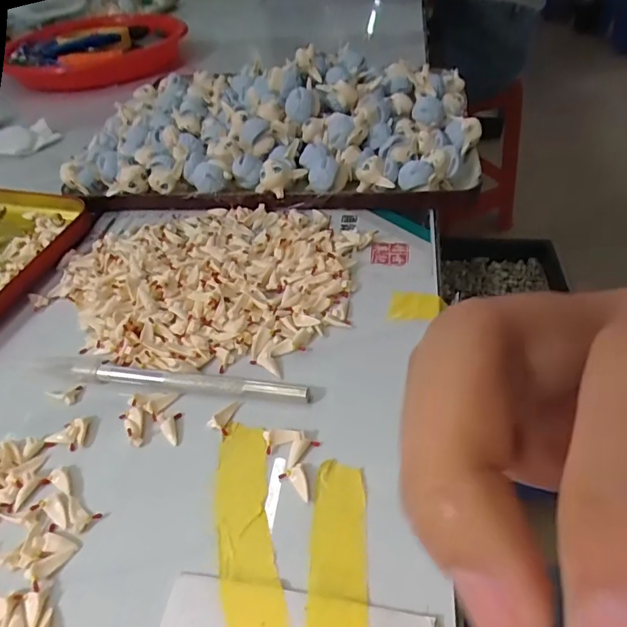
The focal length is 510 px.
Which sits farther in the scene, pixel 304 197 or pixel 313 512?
pixel 304 197

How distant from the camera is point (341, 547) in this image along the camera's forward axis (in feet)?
0.601

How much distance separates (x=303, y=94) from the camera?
365 millimetres

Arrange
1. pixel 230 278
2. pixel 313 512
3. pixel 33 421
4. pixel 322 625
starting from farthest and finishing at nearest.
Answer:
pixel 230 278
pixel 33 421
pixel 313 512
pixel 322 625

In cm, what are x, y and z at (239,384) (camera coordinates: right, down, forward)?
(-3.4, 3.3, 23.5)

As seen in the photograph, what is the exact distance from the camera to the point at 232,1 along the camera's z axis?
930 mm

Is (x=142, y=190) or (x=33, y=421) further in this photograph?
(x=142, y=190)

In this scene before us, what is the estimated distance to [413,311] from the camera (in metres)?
0.269

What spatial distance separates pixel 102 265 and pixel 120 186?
0.234ft

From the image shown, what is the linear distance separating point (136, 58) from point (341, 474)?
1.977 feet

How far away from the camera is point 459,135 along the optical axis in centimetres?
35.9

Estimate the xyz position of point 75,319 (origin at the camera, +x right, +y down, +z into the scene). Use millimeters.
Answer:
(-130, 3, 278)

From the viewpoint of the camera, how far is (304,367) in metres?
0.249

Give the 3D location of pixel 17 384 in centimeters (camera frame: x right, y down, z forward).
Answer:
(-14.6, 3.5, 25.1)

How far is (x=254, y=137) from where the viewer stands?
0.351 metres

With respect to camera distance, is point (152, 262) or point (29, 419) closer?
point (29, 419)

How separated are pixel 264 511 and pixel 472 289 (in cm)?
109.3

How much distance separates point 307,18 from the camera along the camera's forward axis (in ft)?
3.237

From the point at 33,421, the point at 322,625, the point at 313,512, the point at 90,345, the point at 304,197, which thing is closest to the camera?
the point at 322,625

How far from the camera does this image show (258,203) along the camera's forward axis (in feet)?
1.136

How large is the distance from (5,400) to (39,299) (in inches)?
2.84

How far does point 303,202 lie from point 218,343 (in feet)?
0.424

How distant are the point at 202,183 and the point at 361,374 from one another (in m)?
0.184
